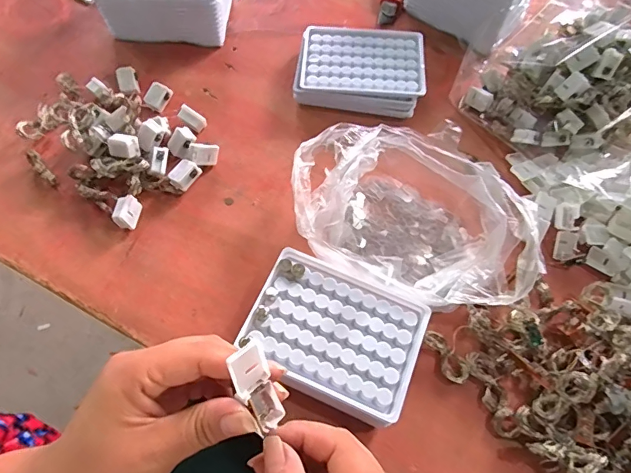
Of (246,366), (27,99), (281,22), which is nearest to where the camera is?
(246,366)

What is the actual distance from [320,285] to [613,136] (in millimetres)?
341

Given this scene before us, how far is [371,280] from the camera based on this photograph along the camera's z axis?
14.22 inches

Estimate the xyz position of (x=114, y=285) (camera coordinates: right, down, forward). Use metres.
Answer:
(-0.171, 0.042, 0.376)

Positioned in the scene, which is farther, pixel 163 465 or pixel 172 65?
pixel 172 65

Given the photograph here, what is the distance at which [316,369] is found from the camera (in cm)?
32.8

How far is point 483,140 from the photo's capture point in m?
0.479

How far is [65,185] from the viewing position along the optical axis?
16.27 inches

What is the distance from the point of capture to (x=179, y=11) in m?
0.480

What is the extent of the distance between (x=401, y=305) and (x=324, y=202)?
0.106m

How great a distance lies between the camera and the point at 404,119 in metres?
0.478

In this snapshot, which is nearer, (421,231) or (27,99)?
(421,231)

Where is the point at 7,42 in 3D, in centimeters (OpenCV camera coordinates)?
(-35.1, -22.2, 50.3)

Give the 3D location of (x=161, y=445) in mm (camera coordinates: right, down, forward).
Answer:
(-77, 105, 222)

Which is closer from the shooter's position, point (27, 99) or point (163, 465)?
point (163, 465)

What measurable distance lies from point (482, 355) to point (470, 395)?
3.4cm

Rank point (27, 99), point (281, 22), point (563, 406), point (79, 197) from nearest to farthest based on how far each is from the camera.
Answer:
point (563, 406)
point (79, 197)
point (27, 99)
point (281, 22)

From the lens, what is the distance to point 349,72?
46.9 cm

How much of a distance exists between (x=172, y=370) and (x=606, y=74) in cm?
46.9

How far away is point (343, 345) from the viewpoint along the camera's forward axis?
1.105 feet

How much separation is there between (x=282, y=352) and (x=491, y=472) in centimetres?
18.2

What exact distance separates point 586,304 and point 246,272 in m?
0.295

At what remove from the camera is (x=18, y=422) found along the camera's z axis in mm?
276
